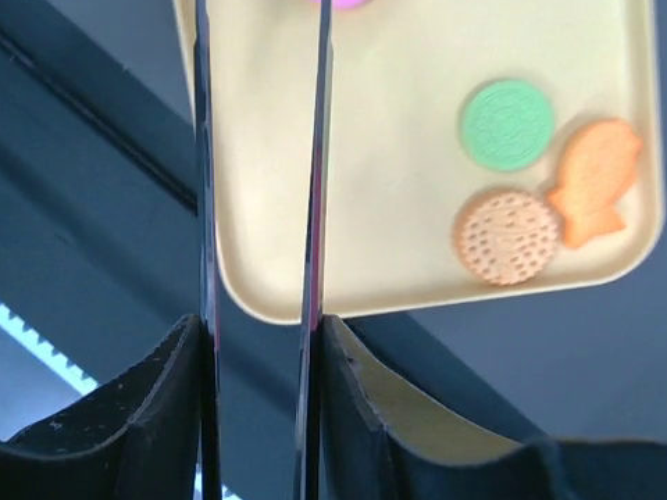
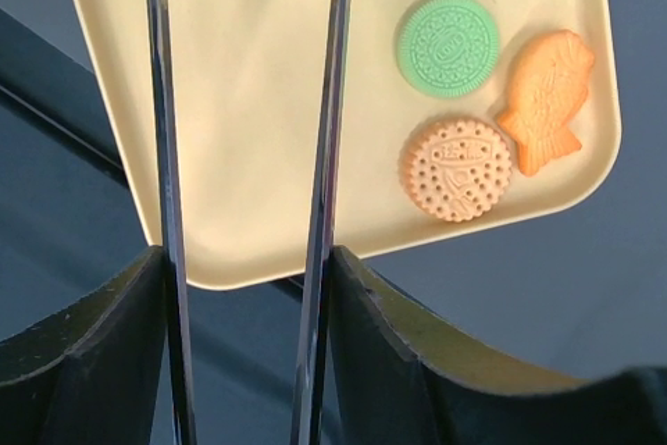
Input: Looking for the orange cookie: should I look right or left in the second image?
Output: right
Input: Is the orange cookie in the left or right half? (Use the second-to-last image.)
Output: right
